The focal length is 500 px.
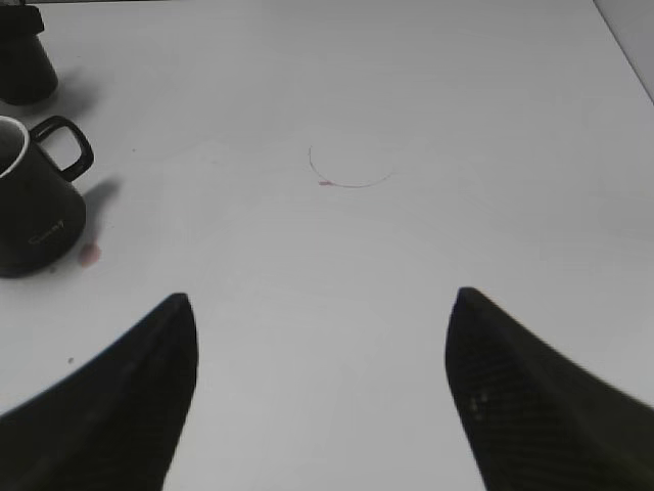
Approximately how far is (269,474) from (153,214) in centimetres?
22.6

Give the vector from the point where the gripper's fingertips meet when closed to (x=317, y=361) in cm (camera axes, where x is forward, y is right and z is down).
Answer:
(21.3, -0.7, 6.4)

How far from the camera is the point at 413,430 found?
306 millimetres

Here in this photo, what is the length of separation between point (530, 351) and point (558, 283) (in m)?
0.30

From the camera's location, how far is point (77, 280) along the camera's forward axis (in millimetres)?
380

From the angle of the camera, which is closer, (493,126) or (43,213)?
(43,213)

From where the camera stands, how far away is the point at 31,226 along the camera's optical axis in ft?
1.16

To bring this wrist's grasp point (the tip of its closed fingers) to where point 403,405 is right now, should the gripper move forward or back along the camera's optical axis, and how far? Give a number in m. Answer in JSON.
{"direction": "forward", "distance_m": 0.194}

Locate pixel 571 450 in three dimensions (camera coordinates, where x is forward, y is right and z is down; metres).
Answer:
(0.068, 0.032, 0.030)

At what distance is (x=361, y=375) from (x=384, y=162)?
0.20 meters

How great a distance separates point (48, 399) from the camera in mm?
76

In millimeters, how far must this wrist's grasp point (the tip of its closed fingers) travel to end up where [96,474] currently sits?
61

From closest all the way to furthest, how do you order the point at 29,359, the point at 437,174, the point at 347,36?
the point at 29,359 < the point at 437,174 < the point at 347,36

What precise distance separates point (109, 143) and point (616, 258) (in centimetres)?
44.0

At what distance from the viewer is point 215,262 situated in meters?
0.39

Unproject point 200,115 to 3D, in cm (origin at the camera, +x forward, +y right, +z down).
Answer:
(49.3, -12.6, -10.9)

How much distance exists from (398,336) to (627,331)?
0.503ft

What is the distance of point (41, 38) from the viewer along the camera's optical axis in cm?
58.9

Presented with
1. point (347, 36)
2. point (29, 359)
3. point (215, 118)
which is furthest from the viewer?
point (347, 36)

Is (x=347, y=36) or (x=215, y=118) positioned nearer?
(x=215, y=118)

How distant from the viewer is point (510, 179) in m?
0.42

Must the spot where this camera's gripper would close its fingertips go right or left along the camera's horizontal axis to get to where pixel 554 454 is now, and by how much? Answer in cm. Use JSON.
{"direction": "right", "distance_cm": 3.4}

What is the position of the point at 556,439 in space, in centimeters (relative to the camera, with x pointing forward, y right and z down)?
(7.2, 3.2, 3.0)

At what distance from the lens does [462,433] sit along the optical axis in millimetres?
304

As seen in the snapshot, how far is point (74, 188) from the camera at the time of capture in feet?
1.34

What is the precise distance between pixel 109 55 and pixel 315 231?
0.34m

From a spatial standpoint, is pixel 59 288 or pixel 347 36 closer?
pixel 59 288
